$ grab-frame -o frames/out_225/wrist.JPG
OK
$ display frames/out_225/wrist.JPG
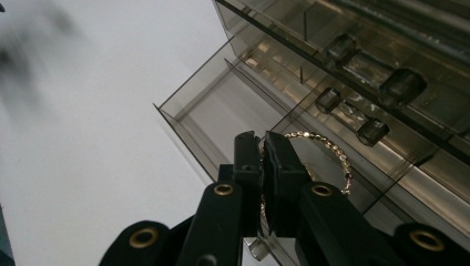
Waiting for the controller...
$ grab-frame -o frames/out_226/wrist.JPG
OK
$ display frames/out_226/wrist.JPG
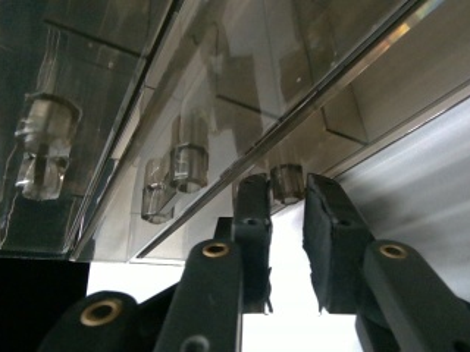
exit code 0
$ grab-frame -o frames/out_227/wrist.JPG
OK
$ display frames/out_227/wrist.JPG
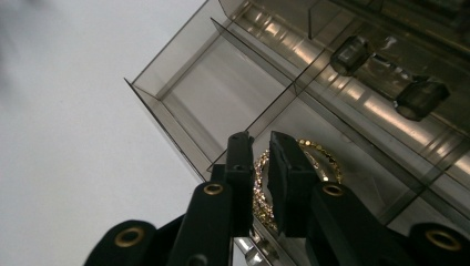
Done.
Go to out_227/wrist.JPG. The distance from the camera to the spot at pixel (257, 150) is 0.138 m.
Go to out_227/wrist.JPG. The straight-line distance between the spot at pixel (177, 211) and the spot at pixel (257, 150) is 0.060 m.
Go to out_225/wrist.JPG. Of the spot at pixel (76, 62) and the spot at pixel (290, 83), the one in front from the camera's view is the spot at pixel (290, 83).
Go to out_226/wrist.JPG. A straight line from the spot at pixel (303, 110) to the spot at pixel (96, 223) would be 0.088 m long.
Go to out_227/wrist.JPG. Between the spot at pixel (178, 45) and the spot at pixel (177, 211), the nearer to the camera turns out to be the spot at pixel (177, 211).
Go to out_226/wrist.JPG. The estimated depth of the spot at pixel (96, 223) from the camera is 0.118 m.
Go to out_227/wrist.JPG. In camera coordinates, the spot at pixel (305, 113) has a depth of 0.134 m.
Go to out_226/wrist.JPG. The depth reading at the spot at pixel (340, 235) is 0.066 m.
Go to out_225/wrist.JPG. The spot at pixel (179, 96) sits 0.215 m from the camera.
